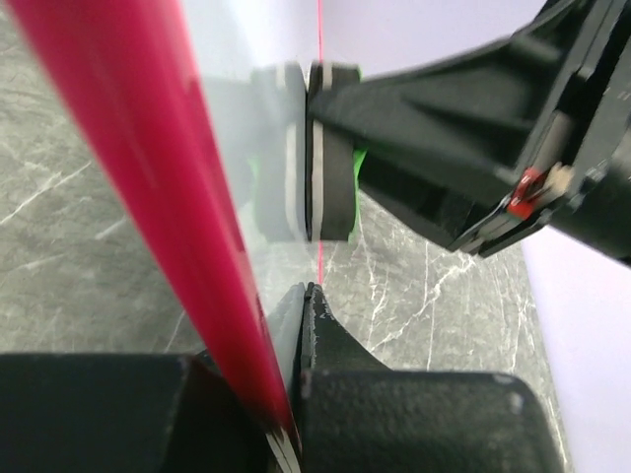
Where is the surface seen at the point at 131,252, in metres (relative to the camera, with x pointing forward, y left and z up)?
(0.273, 0.129, -0.010)

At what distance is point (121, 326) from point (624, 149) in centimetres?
28.0

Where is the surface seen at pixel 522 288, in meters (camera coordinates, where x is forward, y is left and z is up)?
(0.759, -0.412, -0.097)

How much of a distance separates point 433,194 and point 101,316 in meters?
0.22

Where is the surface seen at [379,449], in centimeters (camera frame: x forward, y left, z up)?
(3.7, -0.6, -2.0)

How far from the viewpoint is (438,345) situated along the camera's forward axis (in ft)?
1.62

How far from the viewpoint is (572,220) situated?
6.21 inches

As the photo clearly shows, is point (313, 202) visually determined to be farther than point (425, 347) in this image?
No

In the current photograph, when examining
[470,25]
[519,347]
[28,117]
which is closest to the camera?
[28,117]

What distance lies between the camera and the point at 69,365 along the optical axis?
0.130 feet

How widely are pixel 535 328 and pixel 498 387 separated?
828 mm

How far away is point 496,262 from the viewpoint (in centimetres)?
71.2

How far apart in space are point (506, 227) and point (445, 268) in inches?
17.47

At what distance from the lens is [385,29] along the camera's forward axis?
0.48 m

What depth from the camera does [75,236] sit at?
251mm

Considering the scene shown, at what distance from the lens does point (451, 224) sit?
17.0 cm

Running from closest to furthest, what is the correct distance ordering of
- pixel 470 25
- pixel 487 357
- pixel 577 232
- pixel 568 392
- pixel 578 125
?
pixel 578 125 < pixel 577 232 < pixel 470 25 < pixel 487 357 < pixel 568 392

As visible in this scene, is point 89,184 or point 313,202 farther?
point 89,184

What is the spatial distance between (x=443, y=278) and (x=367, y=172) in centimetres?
42.6

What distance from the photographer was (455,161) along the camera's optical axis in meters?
0.13

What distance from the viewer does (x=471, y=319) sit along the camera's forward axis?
577 millimetres

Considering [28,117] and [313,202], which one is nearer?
[313,202]

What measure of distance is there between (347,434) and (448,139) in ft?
0.41
